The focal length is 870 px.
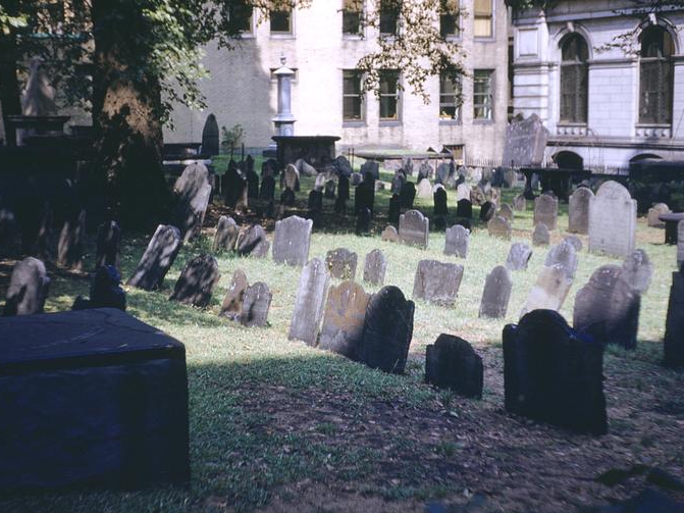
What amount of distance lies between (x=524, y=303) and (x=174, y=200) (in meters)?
5.93

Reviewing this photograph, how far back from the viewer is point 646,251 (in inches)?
544

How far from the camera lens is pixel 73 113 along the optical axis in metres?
31.3

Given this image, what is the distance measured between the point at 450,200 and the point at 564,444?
14234 mm

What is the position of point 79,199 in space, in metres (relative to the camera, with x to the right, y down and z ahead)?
(-3.79, -0.82, 12.57)

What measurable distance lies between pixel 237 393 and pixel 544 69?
86.3ft

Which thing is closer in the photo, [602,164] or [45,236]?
[45,236]

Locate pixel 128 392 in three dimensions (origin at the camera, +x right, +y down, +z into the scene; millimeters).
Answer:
(-1023, 651, 4176)

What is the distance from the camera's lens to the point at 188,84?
42.5ft

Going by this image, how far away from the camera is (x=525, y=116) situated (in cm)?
3072

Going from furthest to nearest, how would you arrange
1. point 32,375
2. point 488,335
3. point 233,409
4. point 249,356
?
point 488,335 → point 249,356 → point 233,409 → point 32,375

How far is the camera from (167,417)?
4.26 m

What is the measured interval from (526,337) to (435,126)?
31.1m

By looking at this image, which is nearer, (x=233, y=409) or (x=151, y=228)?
(x=233, y=409)

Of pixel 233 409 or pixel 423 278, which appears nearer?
pixel 233 409

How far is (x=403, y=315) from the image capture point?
273 inches

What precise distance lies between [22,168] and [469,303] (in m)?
8.20

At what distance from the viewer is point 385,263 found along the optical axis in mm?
10340

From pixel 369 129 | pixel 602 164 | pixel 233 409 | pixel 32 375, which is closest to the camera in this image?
pixel 32 375

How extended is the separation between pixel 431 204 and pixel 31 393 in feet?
50.3

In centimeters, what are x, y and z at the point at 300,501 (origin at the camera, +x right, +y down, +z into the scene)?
(-21, 124, 440)

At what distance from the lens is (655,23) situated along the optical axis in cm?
2671

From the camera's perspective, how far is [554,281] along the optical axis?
9.03 meters
